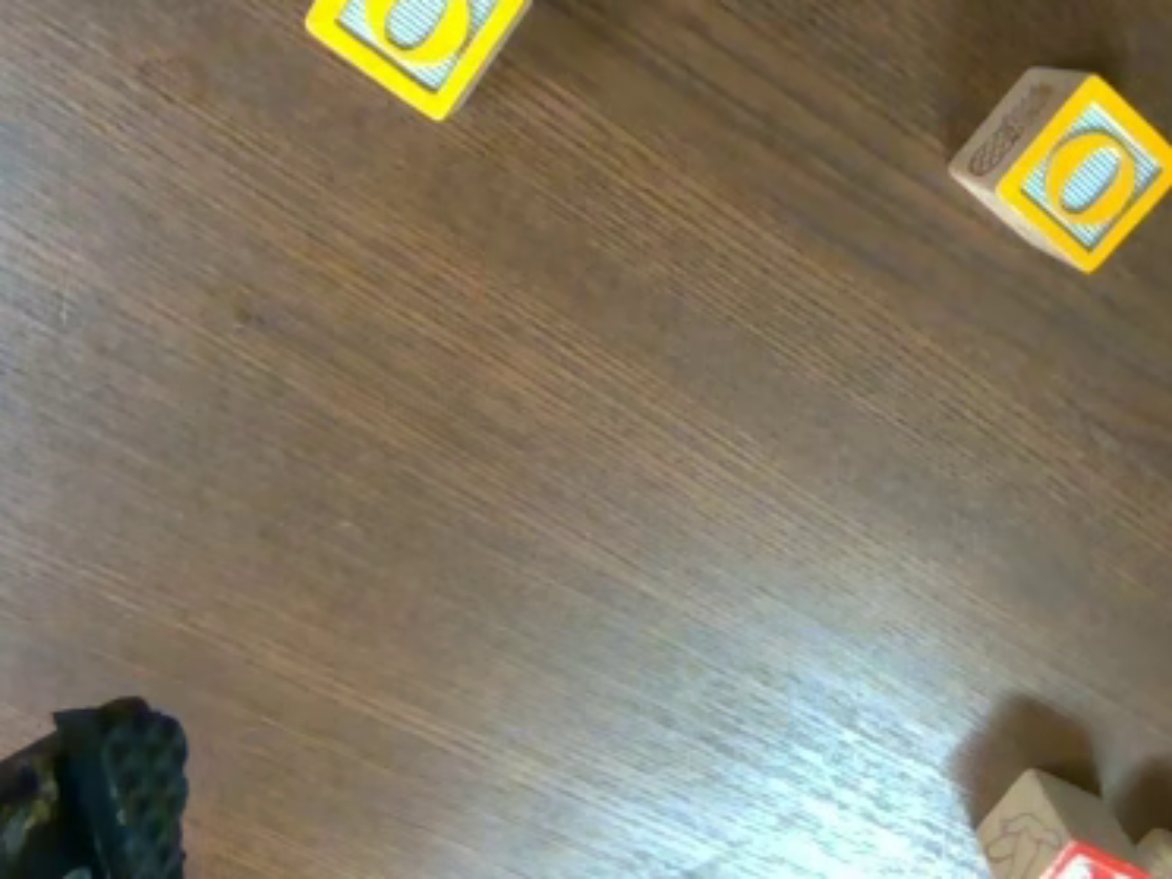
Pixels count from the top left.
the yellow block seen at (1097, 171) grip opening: 31 millimetres.
